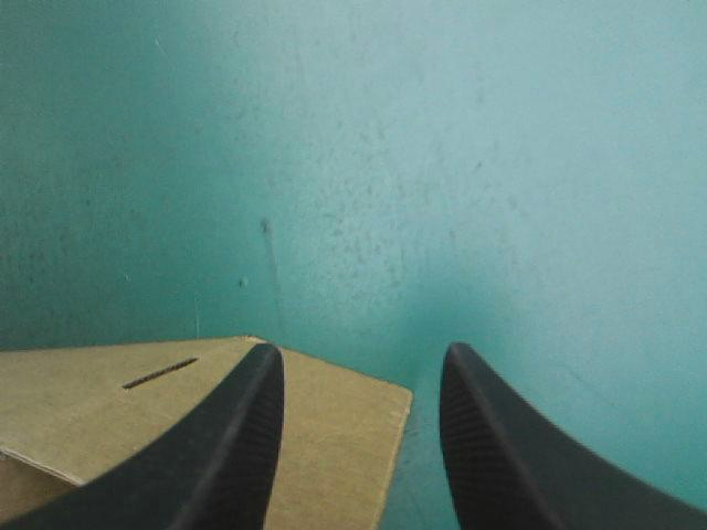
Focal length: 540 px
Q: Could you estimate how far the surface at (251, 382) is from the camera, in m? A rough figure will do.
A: Roughly 0.10 m from the viewpoint.
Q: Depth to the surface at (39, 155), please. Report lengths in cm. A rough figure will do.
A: The depth is 36 cm.
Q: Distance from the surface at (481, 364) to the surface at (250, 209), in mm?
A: About 243 mm.
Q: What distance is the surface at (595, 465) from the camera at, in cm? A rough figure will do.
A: I'd say 7 cm.
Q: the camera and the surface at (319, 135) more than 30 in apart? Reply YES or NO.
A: NO
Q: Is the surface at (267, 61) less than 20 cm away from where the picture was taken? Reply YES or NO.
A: NO
